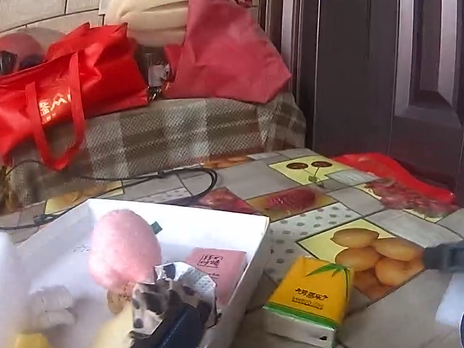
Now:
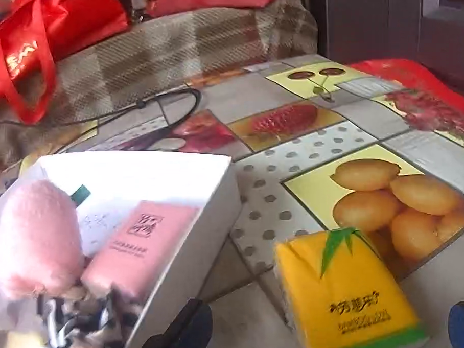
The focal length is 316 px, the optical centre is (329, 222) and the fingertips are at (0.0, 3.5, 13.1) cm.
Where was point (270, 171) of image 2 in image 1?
[286, 234]
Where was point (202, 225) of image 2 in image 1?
[257, 258]
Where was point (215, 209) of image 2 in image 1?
[261, 253]
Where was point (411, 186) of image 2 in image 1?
[387, 244]
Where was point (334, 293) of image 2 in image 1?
[339, 293]
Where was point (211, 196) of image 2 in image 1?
[260, 243]
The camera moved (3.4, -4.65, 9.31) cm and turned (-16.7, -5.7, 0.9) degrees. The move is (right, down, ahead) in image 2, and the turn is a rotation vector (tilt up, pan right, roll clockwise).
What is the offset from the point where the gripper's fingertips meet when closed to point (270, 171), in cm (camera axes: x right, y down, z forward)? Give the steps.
Match in image 1: (286, 234)
Lens distortion: small
Without the rotation = (286, 234) rotated by (16.7, 5.7, -0.9) degrees = (317, 141)
Disparity in x = 317 - 270 = 47 px
Pixels from centre = 317 - 329 = -12 px
Depth = (focal length · move right - pixels from centre · move ahead) / disparity = (316 · 3.4 - (-12) · 9.31) / 47 = (1074.4 - (-111.72)) / 47 = 1186.12 / 47 = 25.2 cm
Right of the camera ≈ -4.8 cm
Down from the camera ≈ -4.2 cm
From the fingertips = (right, down, depth) - fingertips = (-4.8, -4.2, 25.2) - (0.0, 3.5, 13.1) = (-4.8, -7.7, 12.1) cm
Between the fingers? no
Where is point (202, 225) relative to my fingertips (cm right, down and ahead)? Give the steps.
Match in image 1: (257, 258)
Lens distortion: small
Without the rotation = (257, 258) rotated by (16.7, 5.7, -0.9) degrees = (289, 166)
Disparity in x = 289 - 202 = 87 px
Pixels from centre = 289 - 329 = -40 px
Depth = (focal length · move right - pixels from centre · move ahead) / disparity = (316 · 3.4 - (-40) · 9.31) / 87 = (1074.4 - (-372.4)) / 87 = 1446.8 / 87 = 16.6 cm
Right of the camera ≈ -7.1 cm
Down from the camera ≈ 0.1 cm
From the fingertips = (right, down, depth) - fingertips = (-7.1, 0.1, 16.6) - (0.0, 3.5, 13.1) = (-7.1, -3.4, 3.5) cm
Between the fingers? no
